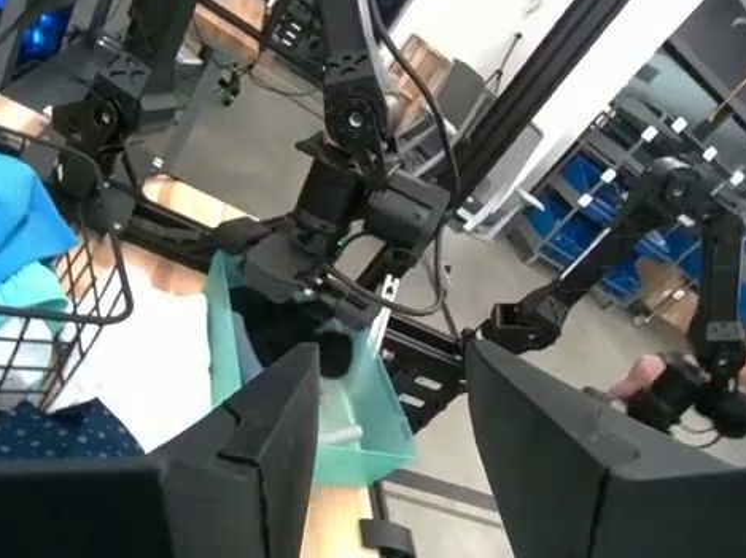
What advance is still needed to bring the fingertips level with the dotted navy cloth located at <73, 433>?
0.159 meters
What advance is still needed to bring the fingertips level with the turquoise cloth located at <32, 288>?
0.216 meters
Is the gripper currently to the right of the dotted navy cloth located at <73, 433>, so that it must move left? Return a boolean.
True
Is the turquoise cloth located at <32, 288> further left than the gripper is? Return a boolean.
True
